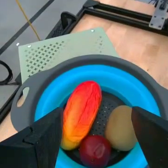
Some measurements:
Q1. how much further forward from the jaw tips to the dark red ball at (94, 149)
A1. 72 millimetres

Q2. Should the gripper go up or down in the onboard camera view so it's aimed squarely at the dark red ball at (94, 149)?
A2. down

